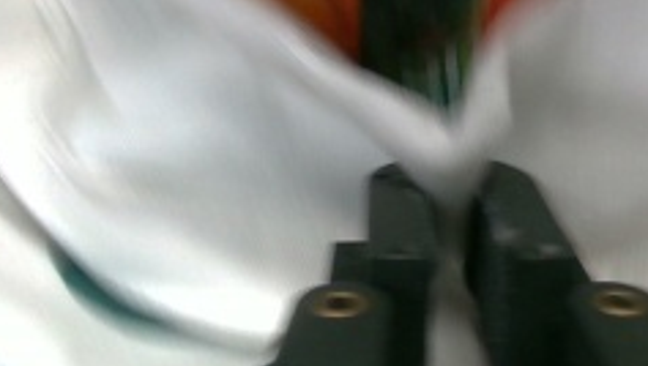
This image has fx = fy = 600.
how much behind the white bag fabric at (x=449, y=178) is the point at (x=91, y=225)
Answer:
About 5.5 centimeters.
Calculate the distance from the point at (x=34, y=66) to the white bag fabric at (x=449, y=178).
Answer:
About 14.2 centimeters.
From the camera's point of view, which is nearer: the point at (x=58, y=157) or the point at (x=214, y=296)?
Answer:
The point at (x=214, y=296).
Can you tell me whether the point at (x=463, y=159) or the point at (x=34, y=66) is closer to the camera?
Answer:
The point at (x=463, y=159).
